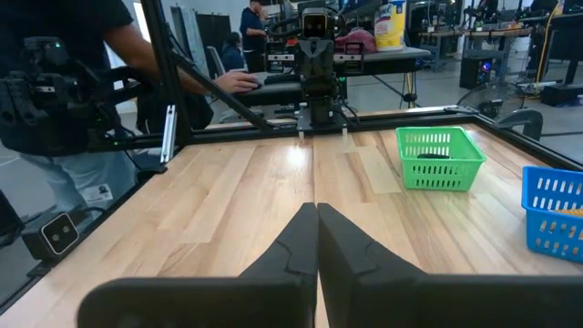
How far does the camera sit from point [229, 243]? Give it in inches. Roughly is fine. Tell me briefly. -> Point [229, 243] appears at a camera distance of 15 inches.
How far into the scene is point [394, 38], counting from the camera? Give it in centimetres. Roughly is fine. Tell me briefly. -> Point [394, 38] is at a depth of 107 centimetres.
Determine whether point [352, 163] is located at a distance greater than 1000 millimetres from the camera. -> nope
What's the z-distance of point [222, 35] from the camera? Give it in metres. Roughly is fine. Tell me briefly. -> Point [222, 35] is at a depth of 4.69 metres.
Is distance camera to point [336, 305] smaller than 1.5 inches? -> nope
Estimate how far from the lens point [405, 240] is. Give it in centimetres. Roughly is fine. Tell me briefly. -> Point [405, 240] sits 35 centimetres from the camera.
